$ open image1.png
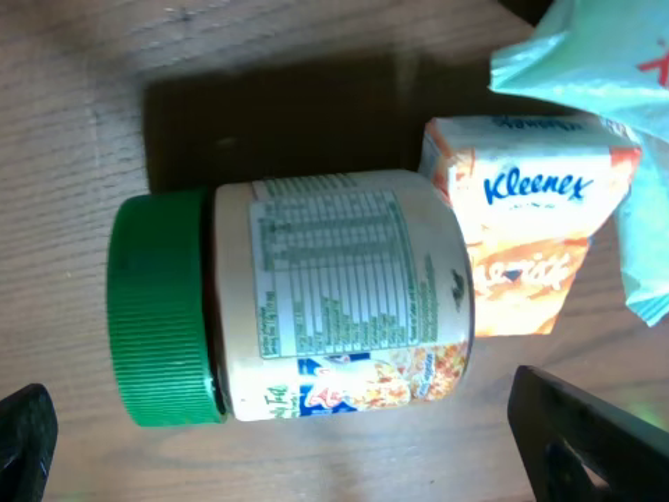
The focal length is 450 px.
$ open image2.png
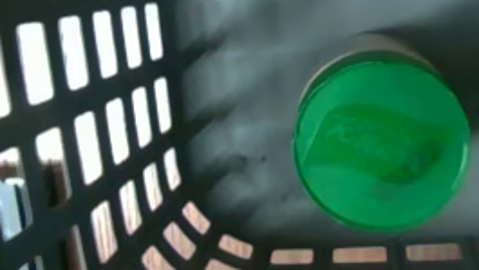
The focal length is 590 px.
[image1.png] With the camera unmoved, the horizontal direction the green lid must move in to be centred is right.
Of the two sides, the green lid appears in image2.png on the right.
